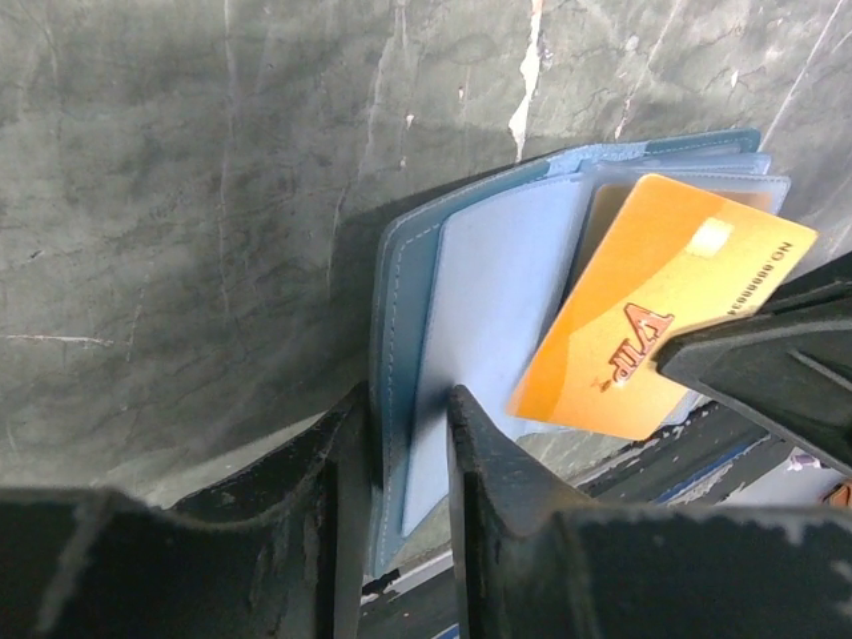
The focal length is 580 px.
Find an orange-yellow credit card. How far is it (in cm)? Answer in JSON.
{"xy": [692, 258], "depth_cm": 15.3}
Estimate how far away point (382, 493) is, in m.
0.148
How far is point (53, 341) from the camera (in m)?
0.103
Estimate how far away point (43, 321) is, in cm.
10.1
